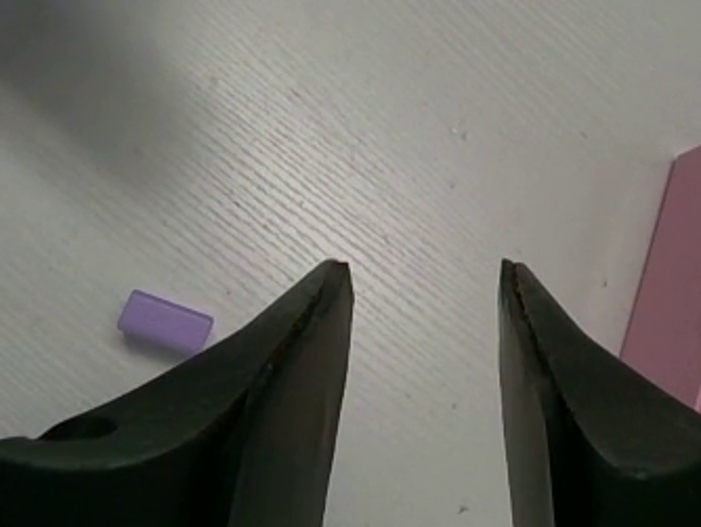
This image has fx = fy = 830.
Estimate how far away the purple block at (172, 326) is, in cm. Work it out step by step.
Actual span ≈ 3.0 cm
Endpoints: (122, 309), (205, 337)
Span in pixels = sqrt((205 - 122)^2 + (337 - 309)^2) = 88 px
Depth = focal length * actual span / span in pixels = 830 * 3.0 / 88 = 28.3 cm
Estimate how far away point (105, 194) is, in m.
0.316
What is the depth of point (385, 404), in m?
0.331
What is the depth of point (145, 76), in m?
0.329
